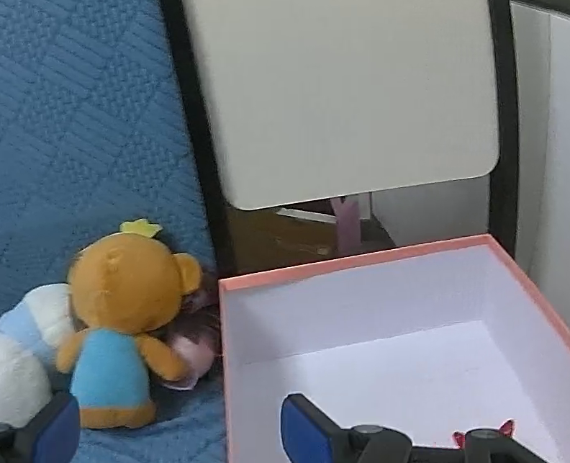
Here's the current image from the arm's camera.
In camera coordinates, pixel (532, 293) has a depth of 0.468 metres.
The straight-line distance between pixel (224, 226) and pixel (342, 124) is 0.152 metres.
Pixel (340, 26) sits 0.461 metres from the camera.
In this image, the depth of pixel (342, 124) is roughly 0.496 metres.
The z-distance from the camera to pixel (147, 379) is 0.487 metres.
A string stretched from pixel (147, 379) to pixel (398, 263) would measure 0.278 metres.
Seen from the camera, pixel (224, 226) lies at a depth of 0.517 metres.
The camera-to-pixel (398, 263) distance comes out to 0.536 metres.
